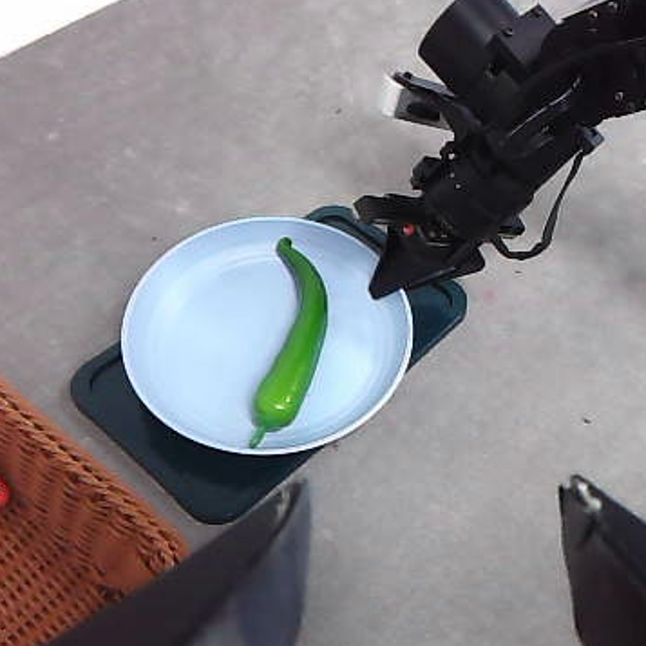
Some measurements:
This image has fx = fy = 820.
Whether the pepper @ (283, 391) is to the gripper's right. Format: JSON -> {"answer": false}
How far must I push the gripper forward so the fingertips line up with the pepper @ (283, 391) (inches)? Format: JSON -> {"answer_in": 16}
